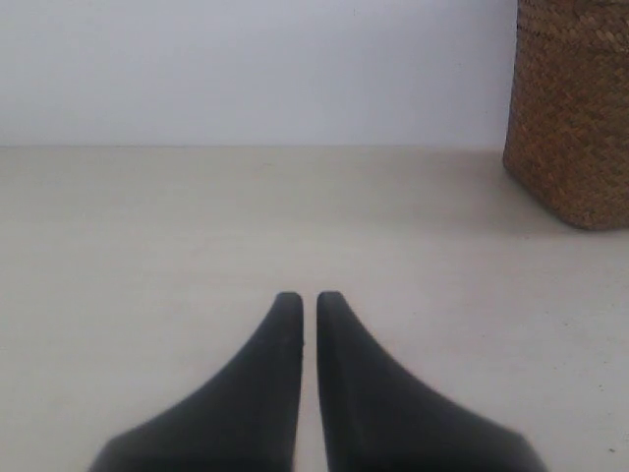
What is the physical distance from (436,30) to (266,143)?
0.859ft

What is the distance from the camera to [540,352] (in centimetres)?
36.0

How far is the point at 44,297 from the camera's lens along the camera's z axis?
420 millimetres

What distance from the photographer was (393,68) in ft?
2.00

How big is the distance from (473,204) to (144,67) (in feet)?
1.44

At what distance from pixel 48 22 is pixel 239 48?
233 millimetres

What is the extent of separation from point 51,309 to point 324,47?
415mm

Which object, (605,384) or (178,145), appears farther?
(178,145)

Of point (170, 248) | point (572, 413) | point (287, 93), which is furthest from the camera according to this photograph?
point (287, 93)

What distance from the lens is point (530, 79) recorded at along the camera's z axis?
19.19 inches

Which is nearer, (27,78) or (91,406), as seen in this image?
(91,406)

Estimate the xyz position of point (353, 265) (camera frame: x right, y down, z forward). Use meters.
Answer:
(0.038, 0.048, 0.450)

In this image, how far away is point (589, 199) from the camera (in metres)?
0.47

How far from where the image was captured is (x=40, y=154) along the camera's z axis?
2.205 ft

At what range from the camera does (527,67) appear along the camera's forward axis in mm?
488

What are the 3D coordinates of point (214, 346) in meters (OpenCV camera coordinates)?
(-0.074, 0.100, 0.368)

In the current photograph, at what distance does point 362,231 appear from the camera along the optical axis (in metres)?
0.50

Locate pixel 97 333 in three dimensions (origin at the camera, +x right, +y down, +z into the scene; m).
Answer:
(-0.168, 0.094, 0.382)

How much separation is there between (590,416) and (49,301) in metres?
0.42

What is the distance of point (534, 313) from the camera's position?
0.40 meters

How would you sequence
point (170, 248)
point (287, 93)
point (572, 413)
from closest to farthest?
1. point (572, 413)
2. point (170, 248)
3. point (287, 93)

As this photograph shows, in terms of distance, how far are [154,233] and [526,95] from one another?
16.07 inches

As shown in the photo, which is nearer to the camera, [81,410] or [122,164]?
[81,410]
